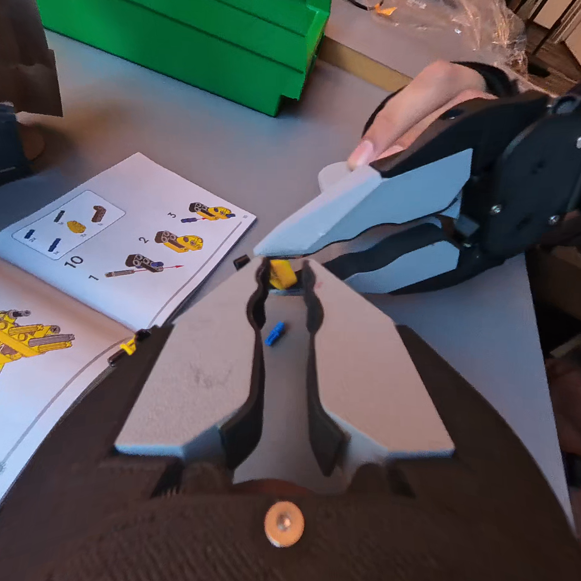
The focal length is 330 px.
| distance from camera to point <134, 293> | 17.9cm. |
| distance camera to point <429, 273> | 17.9cm. |
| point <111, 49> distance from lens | 31.4cm. |
